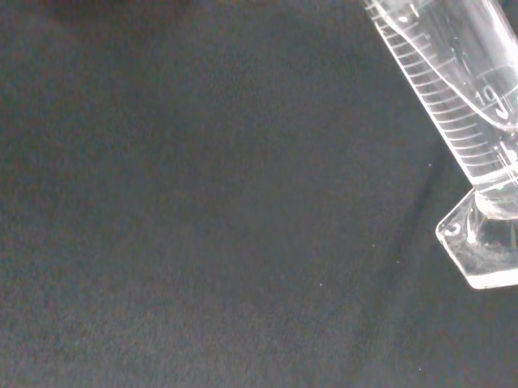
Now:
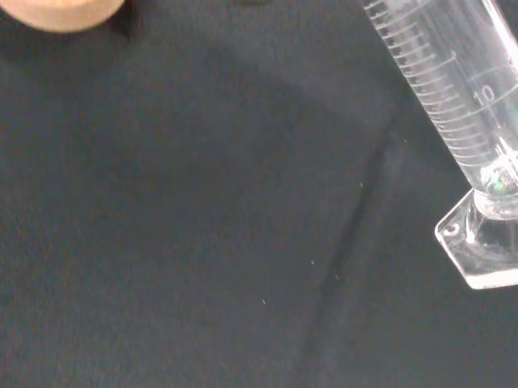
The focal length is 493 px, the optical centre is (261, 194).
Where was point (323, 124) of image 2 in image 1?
[391, 95]
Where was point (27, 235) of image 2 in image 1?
[80, 204]
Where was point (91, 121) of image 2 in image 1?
[147, 84]
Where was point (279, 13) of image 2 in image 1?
out of view
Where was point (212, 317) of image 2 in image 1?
[266, 296]
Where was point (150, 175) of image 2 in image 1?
[207, 144]
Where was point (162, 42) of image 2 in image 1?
out of view
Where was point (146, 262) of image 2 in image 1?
[201, 237]
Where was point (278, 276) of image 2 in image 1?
[335, 256]
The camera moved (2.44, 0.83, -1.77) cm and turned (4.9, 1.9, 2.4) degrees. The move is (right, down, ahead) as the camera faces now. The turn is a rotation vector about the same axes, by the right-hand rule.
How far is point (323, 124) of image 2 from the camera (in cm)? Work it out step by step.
In image 1: (391, 95)
Lens distortion: small
Corrected for the turn = (391, 95) rotated by (-4.9, -1.9, -2.4) degrees = (369, 134)
Parallax in x = 369 − 323 = 46 px
Pixels from centre = 369 − 261 = 108 px
Depth = (focal length × move right − pixels from centre × move ahead) / parallax = (493 × 2.44 − 108 × (-1.77)) / 46 = (1202.92 − (-191.16)) / 46 = 1394.08 / 46 = 30.3 cm
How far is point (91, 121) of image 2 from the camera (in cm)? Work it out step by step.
In image 1: (147, 84)
Lens distortion: small
Corrected for the turn = (147, 84) rotated by (-4.9, -1.9, -2.4) degrees = (128, 132)
Parallax in x = 128 − 91 = 37 px
Pixels from centre = 128 − 261 = -133 px
Depth = (focal length × move right − pixels from centre × move ahead) / parallax = (493 × 2.44 − (-133) × (-1.77)) / 37 = (1202.92 − 235.41) / 37 = 967.51 / 37 = 26.1 cm
